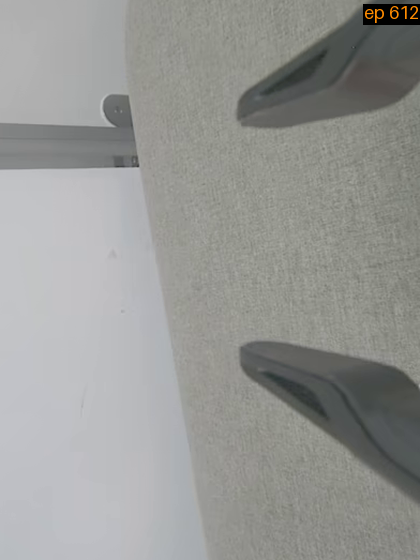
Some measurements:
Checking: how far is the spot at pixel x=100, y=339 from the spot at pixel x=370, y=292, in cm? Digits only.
33.9
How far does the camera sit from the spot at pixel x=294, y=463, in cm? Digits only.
33.5
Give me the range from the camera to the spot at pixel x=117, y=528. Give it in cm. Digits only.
53.6
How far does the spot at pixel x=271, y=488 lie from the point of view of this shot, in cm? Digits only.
35.4
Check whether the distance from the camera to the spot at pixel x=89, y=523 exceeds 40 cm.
Yep.
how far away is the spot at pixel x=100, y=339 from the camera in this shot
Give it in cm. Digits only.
55.2
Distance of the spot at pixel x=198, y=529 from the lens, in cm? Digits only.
59.3
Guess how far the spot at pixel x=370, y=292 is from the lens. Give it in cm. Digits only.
28.1
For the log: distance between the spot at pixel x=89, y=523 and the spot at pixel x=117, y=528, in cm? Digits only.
3.3
